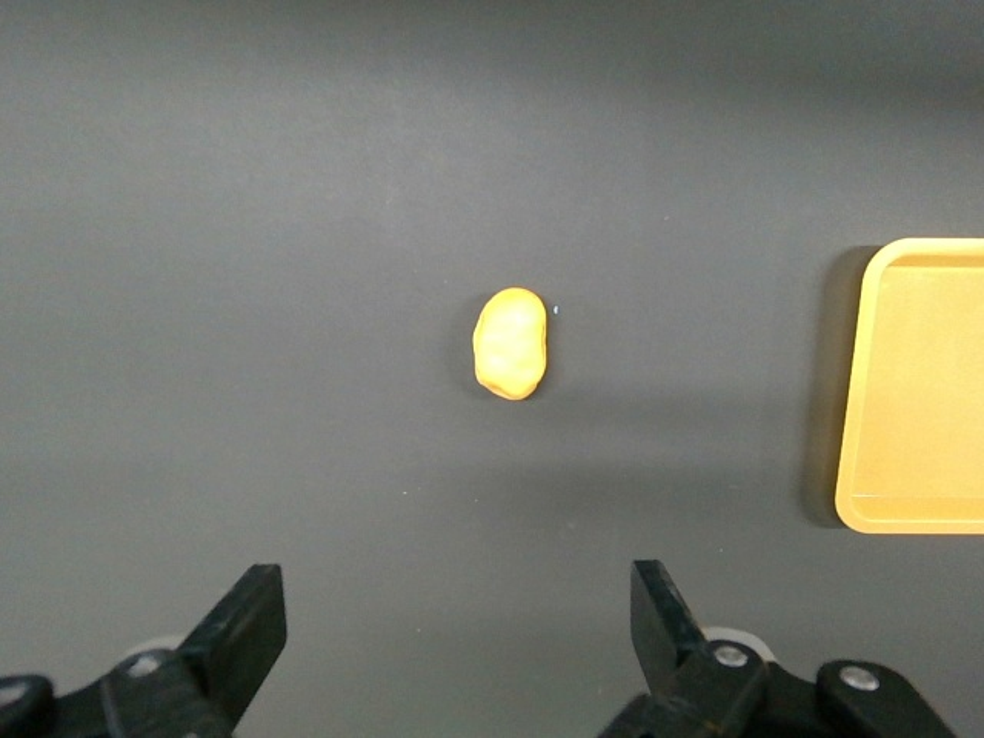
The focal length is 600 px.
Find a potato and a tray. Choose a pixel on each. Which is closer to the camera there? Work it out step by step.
Potato: pixel (511, 343), depth: about 48.4 cm
Tray: pixel (917, 385), depth: about 53.9 cm
Depths: 48.4 < 53.9
Closer: potato
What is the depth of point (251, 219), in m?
0.511
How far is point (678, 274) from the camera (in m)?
0.522
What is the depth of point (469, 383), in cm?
54.2
